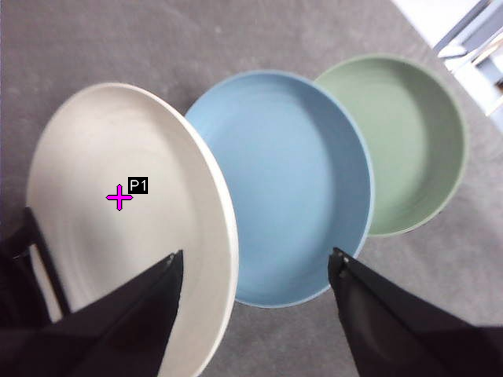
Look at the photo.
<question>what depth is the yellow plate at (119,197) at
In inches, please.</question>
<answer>10.3</answer>
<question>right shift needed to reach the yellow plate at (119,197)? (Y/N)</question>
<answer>N</answer>
